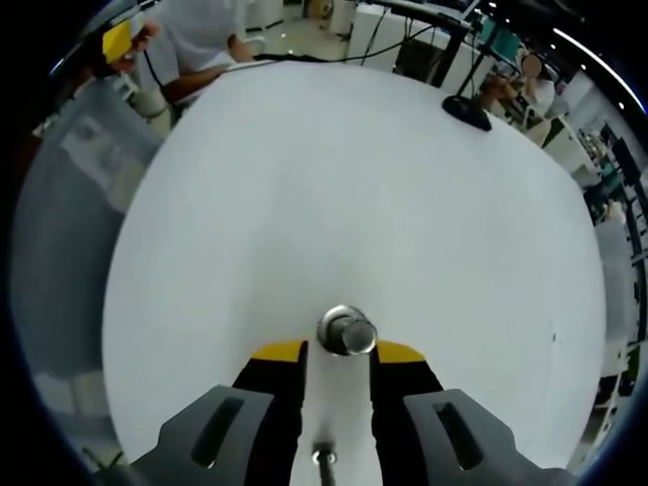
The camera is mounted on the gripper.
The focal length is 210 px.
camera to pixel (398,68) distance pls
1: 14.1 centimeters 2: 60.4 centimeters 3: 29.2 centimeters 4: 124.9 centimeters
4: 124.9 centimeters
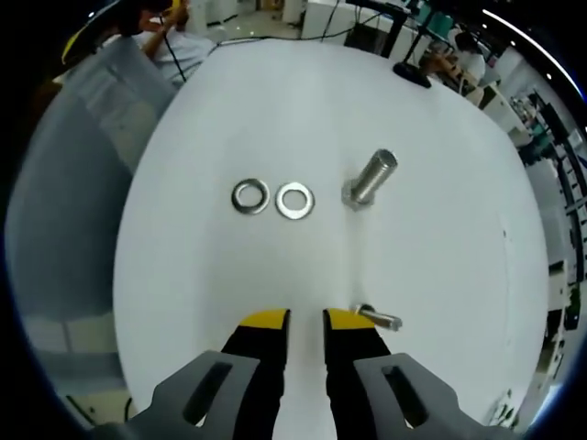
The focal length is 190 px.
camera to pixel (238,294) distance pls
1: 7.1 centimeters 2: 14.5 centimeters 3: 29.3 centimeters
2: 14.5 centimeters
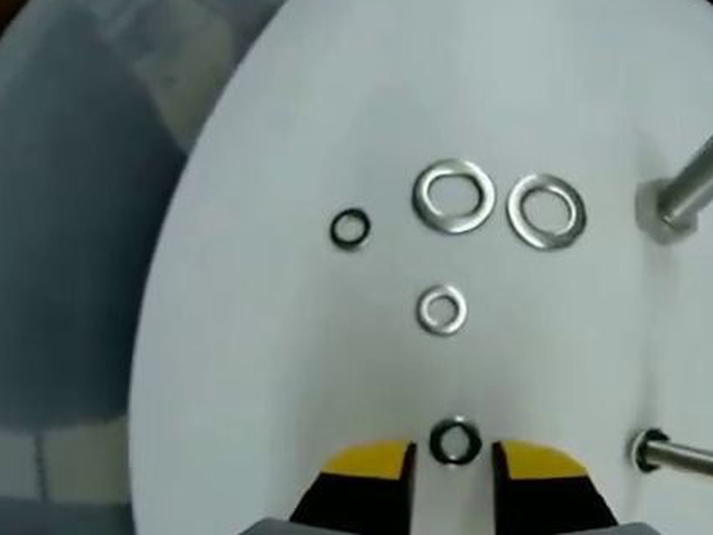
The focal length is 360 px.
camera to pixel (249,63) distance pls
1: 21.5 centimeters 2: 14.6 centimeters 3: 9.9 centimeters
1: 21.5 centimeters
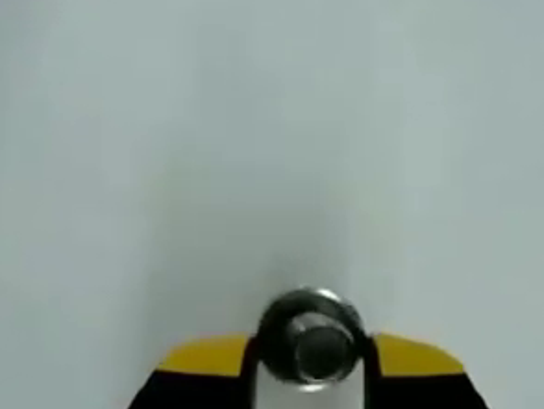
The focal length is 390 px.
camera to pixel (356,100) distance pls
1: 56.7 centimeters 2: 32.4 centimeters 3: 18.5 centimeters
3: 18.5 centimeters
